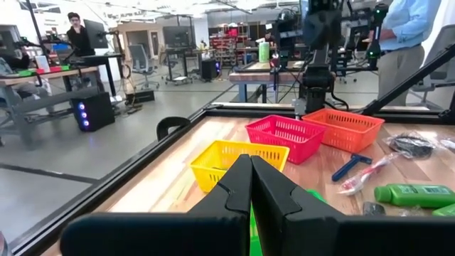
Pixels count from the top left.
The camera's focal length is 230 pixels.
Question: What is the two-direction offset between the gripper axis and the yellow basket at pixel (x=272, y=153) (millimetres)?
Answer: 69 right, then 130 down

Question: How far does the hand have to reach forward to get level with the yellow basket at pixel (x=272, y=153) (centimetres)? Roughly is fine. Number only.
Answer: 29

